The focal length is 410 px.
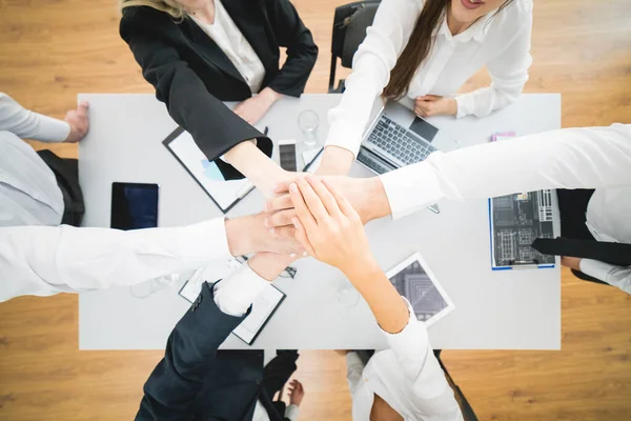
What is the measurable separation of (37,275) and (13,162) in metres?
0.50

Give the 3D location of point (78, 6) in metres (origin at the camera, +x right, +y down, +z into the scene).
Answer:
(-1.43, -1.23, 2.48)

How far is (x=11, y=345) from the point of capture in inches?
91.9

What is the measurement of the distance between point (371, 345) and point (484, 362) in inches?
44.1

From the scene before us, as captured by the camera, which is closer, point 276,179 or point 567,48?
point 276,179

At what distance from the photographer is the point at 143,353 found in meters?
2.28

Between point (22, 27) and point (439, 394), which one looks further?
point (22, 27)

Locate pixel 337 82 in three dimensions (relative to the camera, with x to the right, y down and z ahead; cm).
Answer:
(13, -76, 243)

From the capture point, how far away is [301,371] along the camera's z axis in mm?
2264

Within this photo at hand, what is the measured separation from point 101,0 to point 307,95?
5.83ft

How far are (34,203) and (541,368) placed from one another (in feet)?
8.46

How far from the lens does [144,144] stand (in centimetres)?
153

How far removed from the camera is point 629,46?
2.46 meters

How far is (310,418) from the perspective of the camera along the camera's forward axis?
2.24 metres

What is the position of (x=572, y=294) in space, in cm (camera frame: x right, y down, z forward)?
(145, 47, 231)

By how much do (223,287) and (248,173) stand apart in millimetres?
363

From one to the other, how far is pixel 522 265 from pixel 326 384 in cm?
129

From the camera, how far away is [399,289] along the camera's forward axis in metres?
1.47

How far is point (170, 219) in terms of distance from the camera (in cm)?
152

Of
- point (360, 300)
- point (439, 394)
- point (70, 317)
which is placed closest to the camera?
point (439, 394)

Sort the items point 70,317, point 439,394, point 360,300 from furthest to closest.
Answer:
point 70,317 > point 360,300 > point 439,394

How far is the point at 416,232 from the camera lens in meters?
1.49
